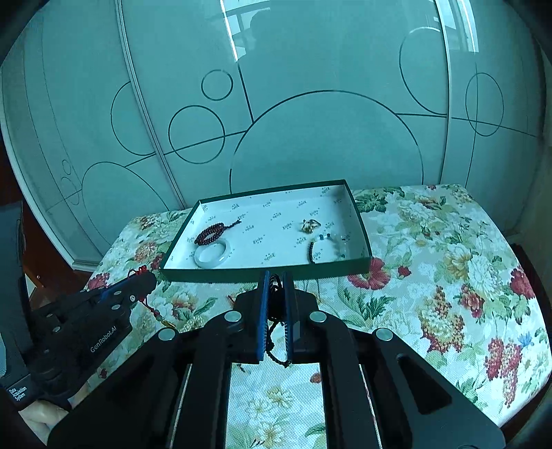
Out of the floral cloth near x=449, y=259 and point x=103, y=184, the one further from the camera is point x=103, y=184.
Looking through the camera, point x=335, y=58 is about 314 millimeters away.
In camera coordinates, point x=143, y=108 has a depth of 393 millimeters.
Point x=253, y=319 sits 75 millimeters from the camera.
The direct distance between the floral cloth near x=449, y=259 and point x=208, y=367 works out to 355 millimeters.
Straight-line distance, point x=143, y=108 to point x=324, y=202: 492 millimeters.
